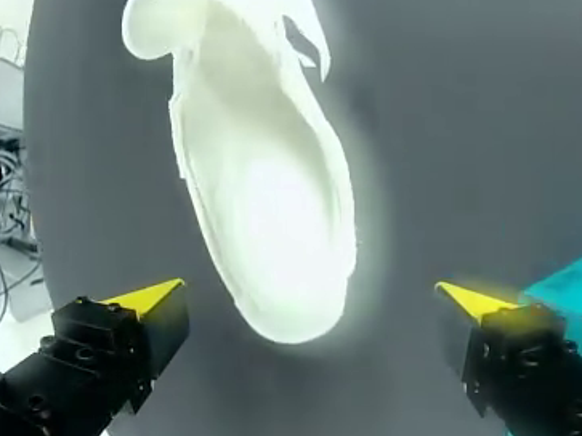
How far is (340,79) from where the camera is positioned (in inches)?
9.64

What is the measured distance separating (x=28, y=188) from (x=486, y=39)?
45.2 centimetres

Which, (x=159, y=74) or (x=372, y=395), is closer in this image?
(x=159, y=74)

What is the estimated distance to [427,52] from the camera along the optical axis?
24.5 cm

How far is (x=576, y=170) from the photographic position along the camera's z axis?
25.8 centimetres

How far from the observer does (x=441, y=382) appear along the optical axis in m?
0.266

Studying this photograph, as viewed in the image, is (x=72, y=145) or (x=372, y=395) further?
(x=372, y=395)

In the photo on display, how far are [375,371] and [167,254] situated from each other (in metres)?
0.195

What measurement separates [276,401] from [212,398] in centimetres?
5.5

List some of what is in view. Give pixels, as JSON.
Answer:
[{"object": "shoe", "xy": [263, 178]}]

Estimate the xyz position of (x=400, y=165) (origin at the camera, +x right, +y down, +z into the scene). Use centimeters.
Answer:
(8.4, -3.9, 25.1)

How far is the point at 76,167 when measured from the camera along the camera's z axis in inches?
9.58

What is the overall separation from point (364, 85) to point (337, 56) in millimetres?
32

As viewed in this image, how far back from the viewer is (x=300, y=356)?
0.259 metres

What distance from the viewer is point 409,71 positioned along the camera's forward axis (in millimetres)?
246

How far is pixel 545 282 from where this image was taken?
0.253m

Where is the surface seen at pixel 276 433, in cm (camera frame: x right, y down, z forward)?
(-1.6, 19.9, 26.5)
